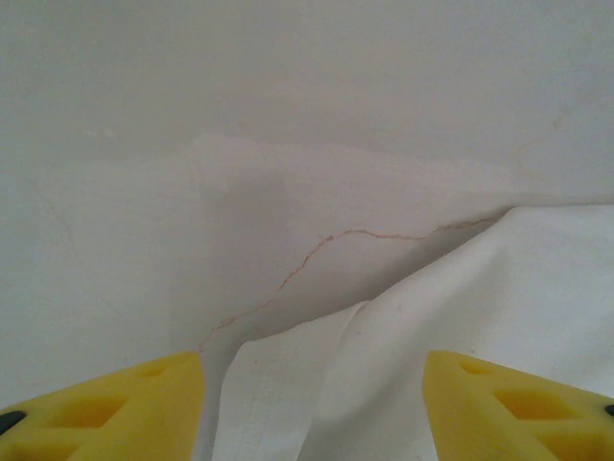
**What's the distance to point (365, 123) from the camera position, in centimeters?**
14.2

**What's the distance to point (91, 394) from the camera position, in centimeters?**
7.2

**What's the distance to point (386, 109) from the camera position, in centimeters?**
14.3

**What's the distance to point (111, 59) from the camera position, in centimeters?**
12.7

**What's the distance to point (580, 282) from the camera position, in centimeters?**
16.2

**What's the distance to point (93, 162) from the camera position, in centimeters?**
12.8

